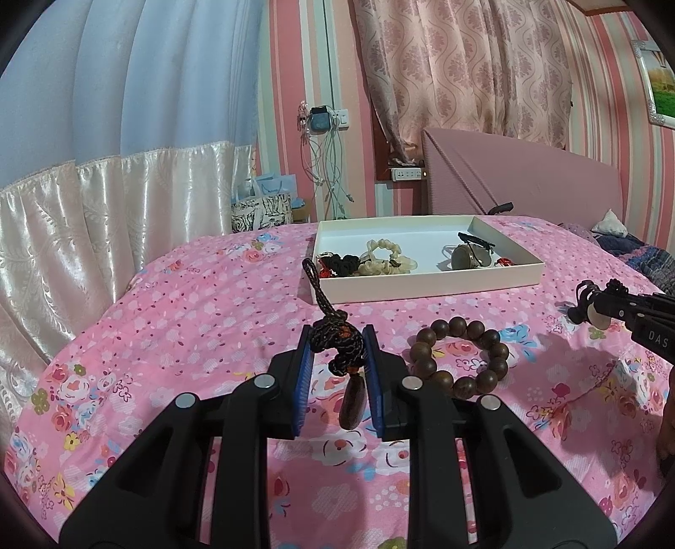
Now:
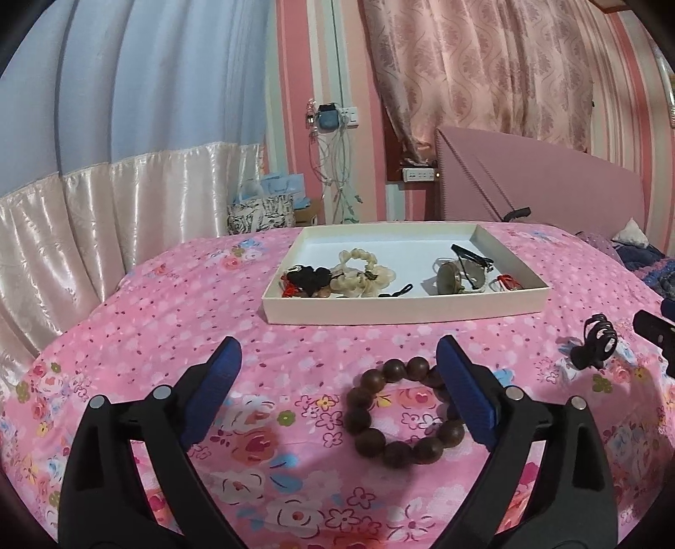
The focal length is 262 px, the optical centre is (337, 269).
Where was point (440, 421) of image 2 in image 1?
[485, 363]
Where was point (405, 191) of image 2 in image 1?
[393, 190]
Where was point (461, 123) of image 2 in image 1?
[446, 124]
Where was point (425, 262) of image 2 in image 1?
[435, 249]
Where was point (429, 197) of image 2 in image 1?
[416, 195]
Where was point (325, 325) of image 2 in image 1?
[366, 302]
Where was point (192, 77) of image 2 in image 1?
[197, 76]
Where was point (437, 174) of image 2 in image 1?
[424, 173]
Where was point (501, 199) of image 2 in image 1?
[485, 196]
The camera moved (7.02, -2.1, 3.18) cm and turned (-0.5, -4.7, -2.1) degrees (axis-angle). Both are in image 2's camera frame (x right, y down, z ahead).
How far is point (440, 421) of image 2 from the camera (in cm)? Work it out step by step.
Match in image 1: (485, 363)
Lens distortion: too large to triangulate
Depth ≈ 15.0 cm
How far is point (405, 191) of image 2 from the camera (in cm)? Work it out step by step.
Match in image 1: (393, 190)
Lens distortion: small
With the camera's turn undone = (393, 190) rotated by (0.5, 4.7, 2.1) degrees = (419, 188)
Parallax in x = 419 - 405 = 14 px
Pixels from centre = 419 - 337 = 82 px
Depth = (focal length * move right - pixels from centre * move ahead) / parallax = (262 * 7.02 - 82 * 3.18) / 14 = (1839.24 - 260.76) / 14 = 1578.48 / 14 = 112.7 cm
